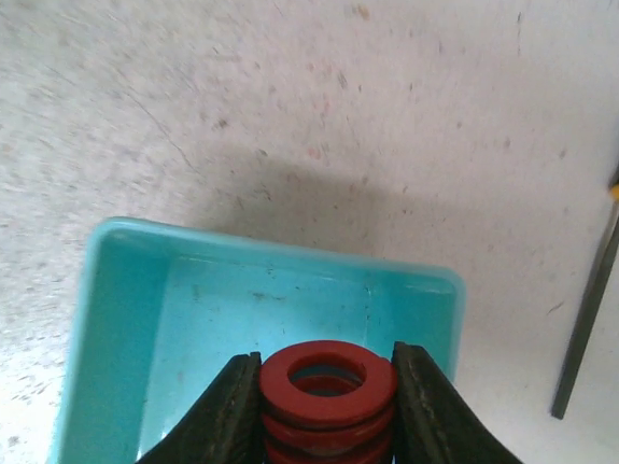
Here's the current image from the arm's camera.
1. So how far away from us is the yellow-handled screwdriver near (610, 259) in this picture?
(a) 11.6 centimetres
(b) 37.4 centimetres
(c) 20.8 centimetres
c
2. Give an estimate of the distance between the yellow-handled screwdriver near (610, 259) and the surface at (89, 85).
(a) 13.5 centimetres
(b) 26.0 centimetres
b
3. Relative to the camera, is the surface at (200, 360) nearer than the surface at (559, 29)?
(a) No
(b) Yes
b
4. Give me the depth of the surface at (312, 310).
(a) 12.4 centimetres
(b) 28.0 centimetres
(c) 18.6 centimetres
c
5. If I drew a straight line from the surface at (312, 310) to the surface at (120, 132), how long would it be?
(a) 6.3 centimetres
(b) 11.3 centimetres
b
